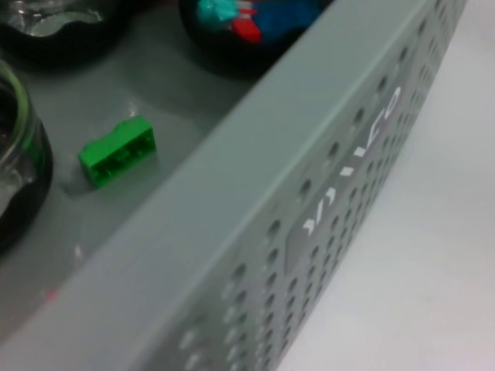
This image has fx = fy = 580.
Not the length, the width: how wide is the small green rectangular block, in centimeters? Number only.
1.7
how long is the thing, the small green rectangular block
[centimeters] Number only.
3.2
